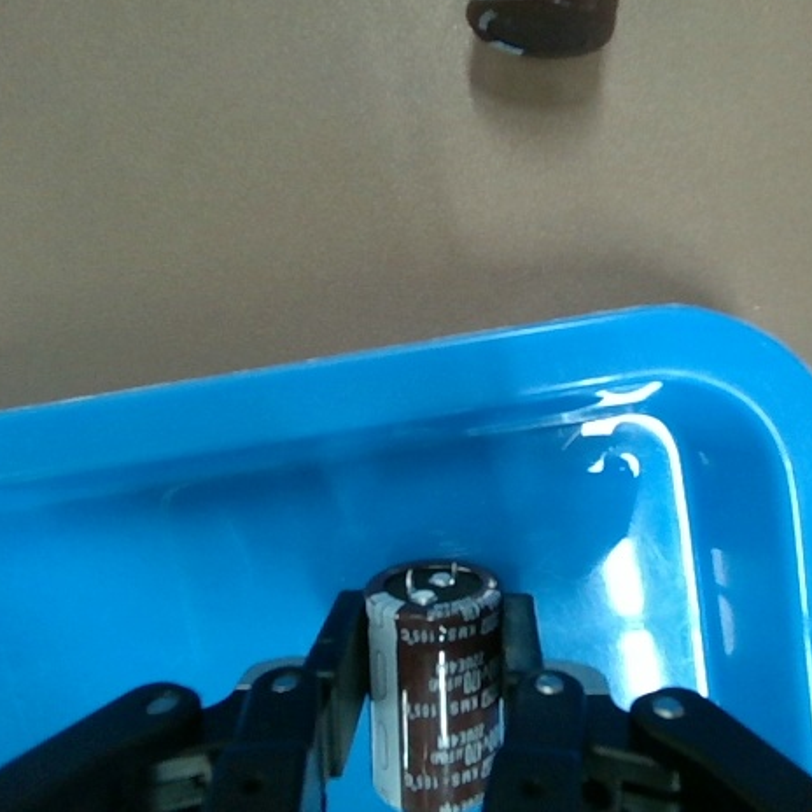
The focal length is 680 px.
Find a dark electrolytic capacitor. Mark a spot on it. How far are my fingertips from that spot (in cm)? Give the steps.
Where the fingertips would meet: at (433, 655), depth: about 16.4 cm
Dark electrolytic capacitor: at (534, 14), depth: about 12.6 cm
Ahead = object depth - fingertip depth = 12.6 - 16.4 = -3.8 cm
Right of the fingertips: about 2.1 cm
Down from the fingertips: about -13.4 cm
Straight-line distance = sqrt(ahead^2 + right^2 + down^2) = sqrt((-3.8)^2 + 2.1^2 + (-13.4)^2) = 14.1 cm
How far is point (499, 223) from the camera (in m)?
0.153
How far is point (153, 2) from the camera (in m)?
0.148
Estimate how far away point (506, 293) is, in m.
0.155
